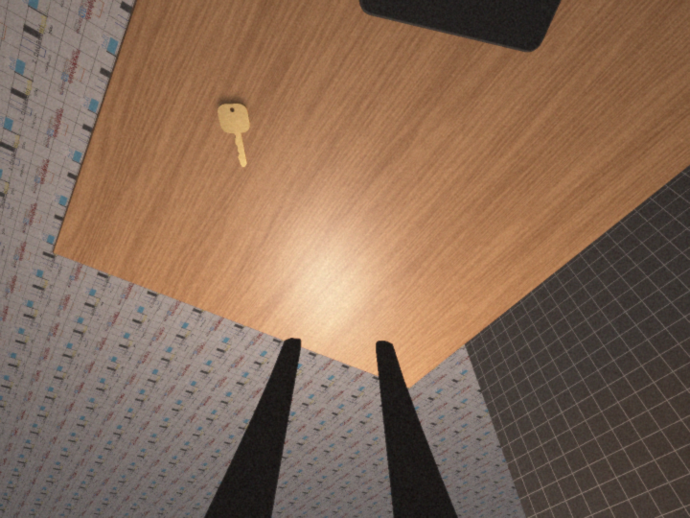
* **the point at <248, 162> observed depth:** 15.8 inches
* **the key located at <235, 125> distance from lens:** 14.7 inches
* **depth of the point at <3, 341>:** 70.5 inches
